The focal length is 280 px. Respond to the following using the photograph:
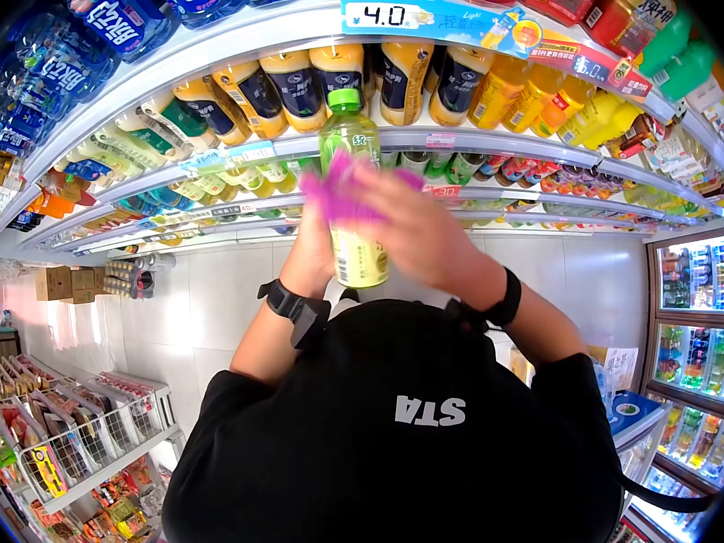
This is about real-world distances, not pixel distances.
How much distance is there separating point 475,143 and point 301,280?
1.215ft

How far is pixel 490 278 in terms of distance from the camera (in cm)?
26.3

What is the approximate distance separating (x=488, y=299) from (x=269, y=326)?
265mm

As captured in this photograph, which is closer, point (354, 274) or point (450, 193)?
point (354, 274)

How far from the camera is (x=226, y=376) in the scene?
0.325 meters

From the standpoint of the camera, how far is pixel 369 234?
0.244 m

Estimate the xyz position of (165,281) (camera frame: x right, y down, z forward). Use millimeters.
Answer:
(-1210, 59, 1403)

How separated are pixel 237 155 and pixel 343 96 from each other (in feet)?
0.884

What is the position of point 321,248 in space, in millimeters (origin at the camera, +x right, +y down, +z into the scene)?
(-44, -26, 307)

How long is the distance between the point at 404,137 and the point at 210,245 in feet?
4.194

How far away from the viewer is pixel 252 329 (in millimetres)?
353

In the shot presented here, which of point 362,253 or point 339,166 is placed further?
point 362,253

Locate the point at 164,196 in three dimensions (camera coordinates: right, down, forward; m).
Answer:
(-0.539, -0.208, 0.603)

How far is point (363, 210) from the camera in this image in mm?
240

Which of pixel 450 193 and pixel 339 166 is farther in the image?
pixel 450 193

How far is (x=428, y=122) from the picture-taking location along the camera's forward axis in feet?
1.310

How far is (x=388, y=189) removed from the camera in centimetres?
24.2

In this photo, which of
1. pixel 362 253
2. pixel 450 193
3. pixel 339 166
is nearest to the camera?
pixel 339 166

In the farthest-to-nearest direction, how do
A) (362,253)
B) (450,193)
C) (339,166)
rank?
(450,193)
(362,253)
(339,166)

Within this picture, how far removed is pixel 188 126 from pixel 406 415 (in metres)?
0.475

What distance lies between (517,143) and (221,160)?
53.7cm

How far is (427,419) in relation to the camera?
0.616 ft

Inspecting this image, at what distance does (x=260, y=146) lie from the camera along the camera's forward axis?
40.5cm
